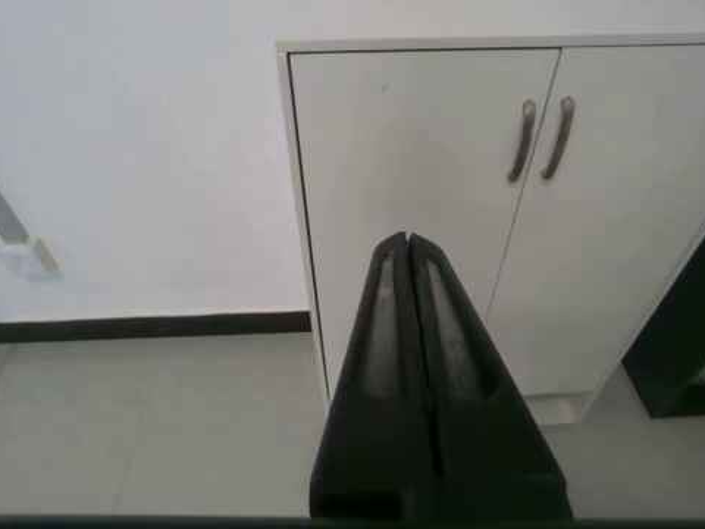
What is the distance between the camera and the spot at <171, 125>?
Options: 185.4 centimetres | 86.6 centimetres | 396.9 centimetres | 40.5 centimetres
86.6 centimetres
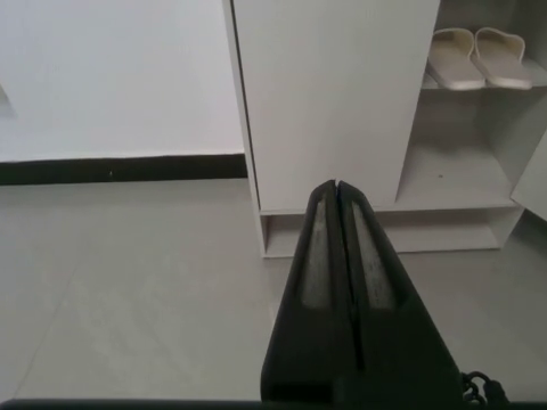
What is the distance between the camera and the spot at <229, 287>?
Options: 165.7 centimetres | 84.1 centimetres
84.1 centimetres
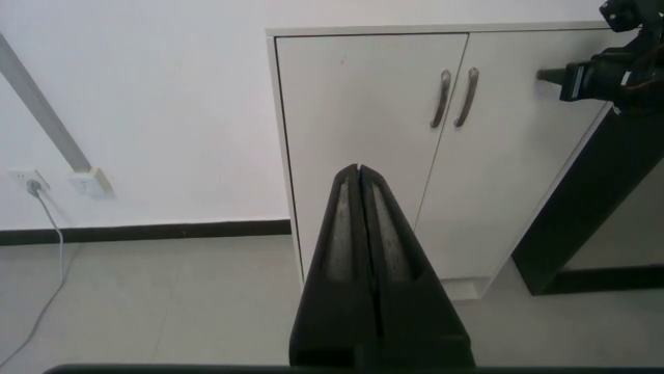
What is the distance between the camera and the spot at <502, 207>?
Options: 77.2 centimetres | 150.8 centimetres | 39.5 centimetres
77.2 centimetres
